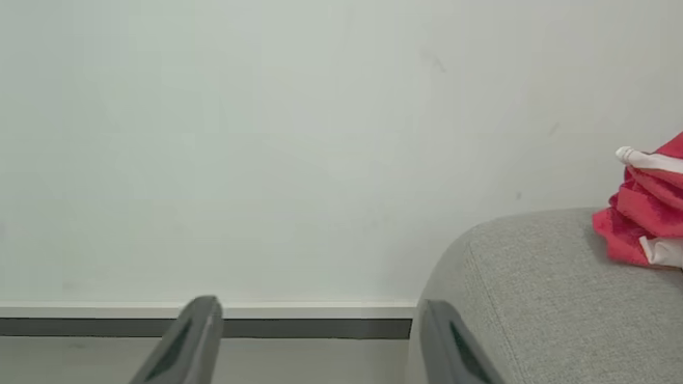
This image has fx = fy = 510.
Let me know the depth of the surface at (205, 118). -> Roughly 0.689 m
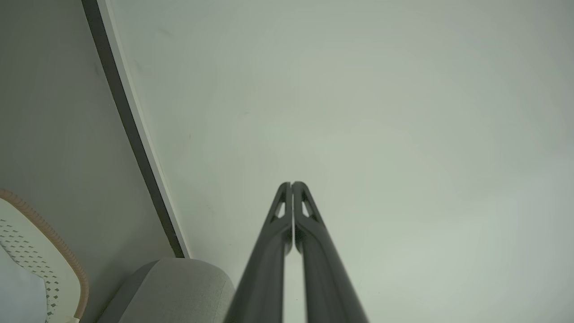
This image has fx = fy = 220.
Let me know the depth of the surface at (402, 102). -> Roughly 0.605 m
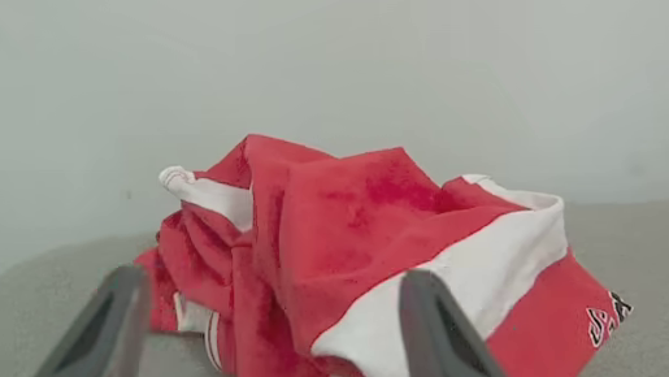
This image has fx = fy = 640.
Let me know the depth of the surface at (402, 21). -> Roughly 0.712 m
